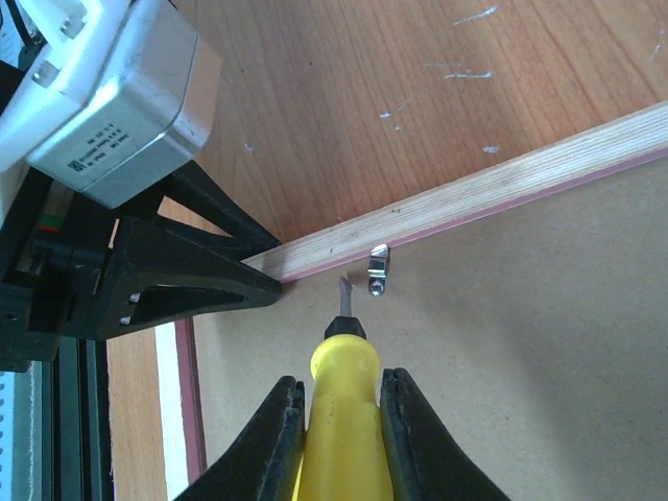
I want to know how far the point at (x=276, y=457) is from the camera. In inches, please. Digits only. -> 2.3
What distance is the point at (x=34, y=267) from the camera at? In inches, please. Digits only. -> 4.8
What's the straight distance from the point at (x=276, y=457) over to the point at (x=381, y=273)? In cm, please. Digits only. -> 11.9
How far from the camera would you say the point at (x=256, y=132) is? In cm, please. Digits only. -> 23.5
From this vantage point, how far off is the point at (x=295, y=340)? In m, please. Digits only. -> 0.190
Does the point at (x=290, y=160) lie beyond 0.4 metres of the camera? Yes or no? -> no
